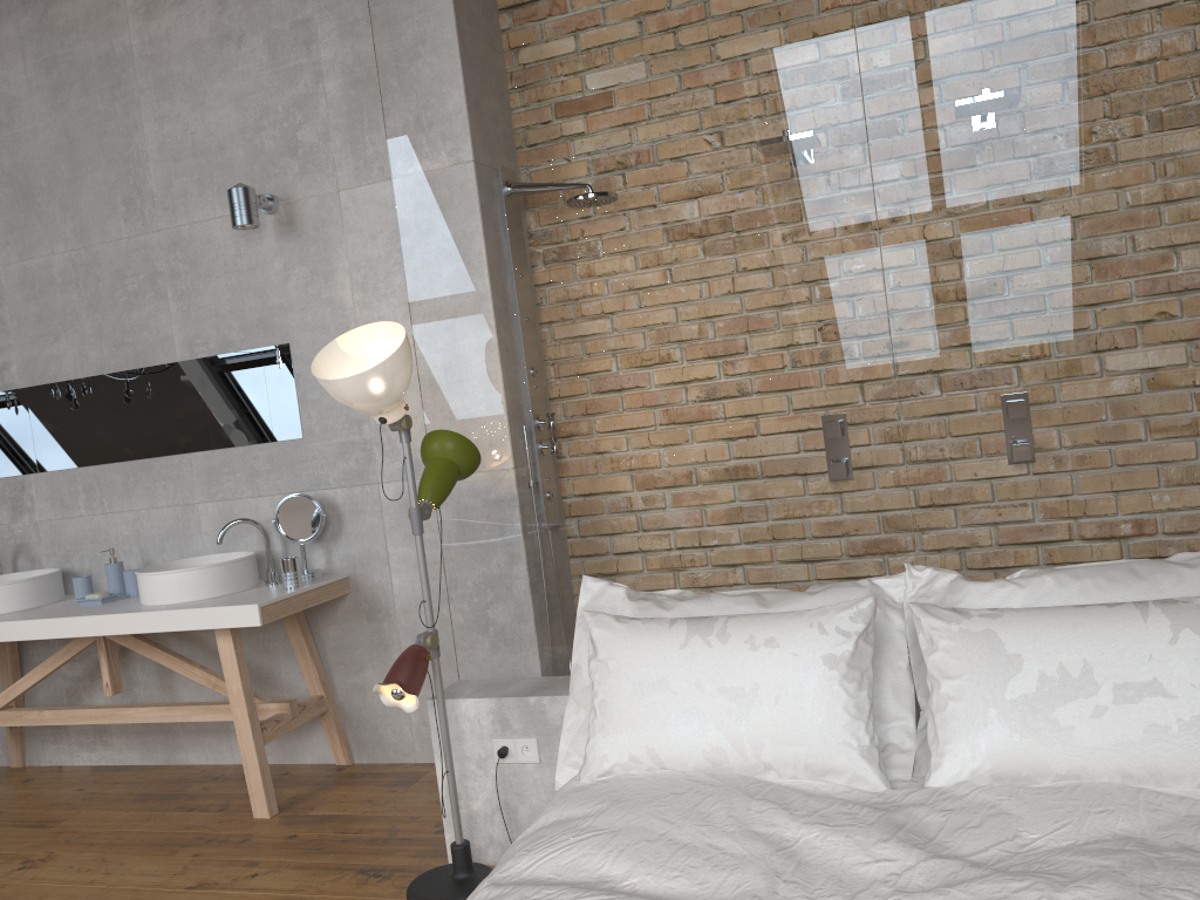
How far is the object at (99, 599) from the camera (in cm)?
413.1
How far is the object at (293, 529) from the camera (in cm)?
402.0
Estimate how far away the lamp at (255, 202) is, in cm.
397.6
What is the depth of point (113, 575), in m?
4.23
